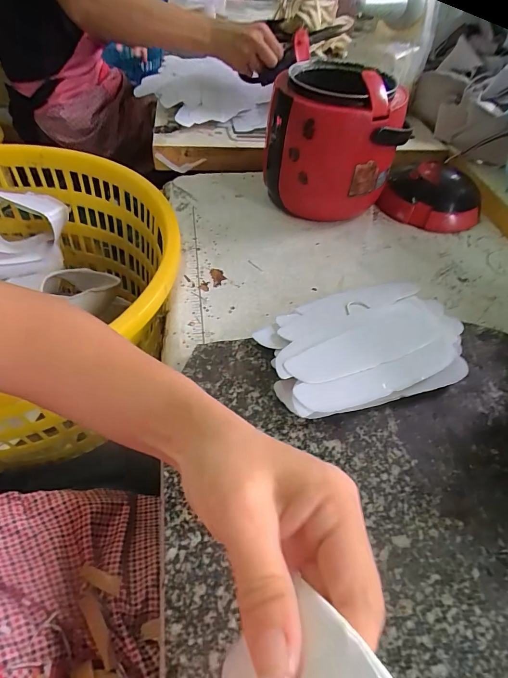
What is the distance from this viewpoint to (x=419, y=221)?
55.0 centimetres

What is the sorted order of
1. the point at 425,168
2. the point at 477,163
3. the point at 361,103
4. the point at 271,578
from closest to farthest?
the point at 271,578
the point at 361,103
the point at 425,168
the point at 477,163

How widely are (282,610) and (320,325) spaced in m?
0.28

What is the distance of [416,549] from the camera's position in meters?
0.27

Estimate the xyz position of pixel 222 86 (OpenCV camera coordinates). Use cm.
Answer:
(-5.9, -47.5, 68.6)

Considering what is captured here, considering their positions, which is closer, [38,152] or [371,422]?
[371,422]

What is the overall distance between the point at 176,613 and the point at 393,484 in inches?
7.22

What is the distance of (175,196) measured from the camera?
1.898 ft

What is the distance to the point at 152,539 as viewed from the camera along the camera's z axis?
0.38 meters

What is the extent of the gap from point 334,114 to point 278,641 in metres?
0.50

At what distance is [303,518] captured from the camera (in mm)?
136

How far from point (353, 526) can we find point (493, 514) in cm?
22.4

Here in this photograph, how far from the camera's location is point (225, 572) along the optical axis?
25.2 centimetres

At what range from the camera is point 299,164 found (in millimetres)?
477

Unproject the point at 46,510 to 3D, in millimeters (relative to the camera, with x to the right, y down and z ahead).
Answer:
(-203, 167, 355)

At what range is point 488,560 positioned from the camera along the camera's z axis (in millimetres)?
263

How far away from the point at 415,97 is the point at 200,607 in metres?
0.89

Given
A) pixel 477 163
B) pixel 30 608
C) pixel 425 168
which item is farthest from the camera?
pixel 477 163

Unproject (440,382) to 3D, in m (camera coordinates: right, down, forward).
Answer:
(0.172, 0.040, 0.336)

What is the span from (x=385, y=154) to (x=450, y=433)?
36.6cm

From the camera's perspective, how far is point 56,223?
0.58 metres

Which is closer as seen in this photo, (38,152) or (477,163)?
(38,152)

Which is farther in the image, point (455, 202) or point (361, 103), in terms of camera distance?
point (455, 202)
